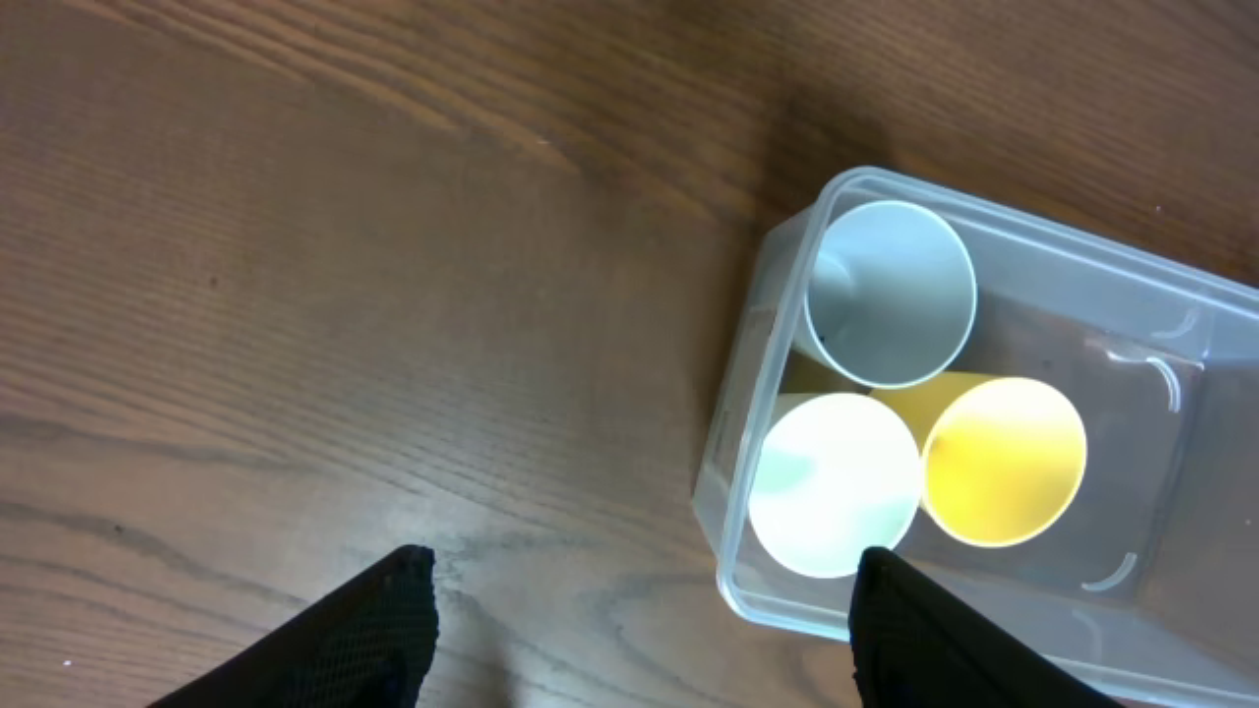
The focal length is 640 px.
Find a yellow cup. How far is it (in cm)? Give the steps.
Location: (994, 425)
Opposite edges: (961, 373), (1035, 536)
Size in pixels = sqrt((1035 - 961)^2 + (536 - 373)^2) = 179 px
Real size ≈ 7.7 cm
Distance = focal length * real size / size in pixels = 640 * 7.7 / 179 = 27.5 cm
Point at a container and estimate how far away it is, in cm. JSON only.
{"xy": [1122, 592], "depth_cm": 39.5}
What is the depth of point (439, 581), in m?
0.33
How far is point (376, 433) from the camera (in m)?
0.32
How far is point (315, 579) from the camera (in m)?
0.32
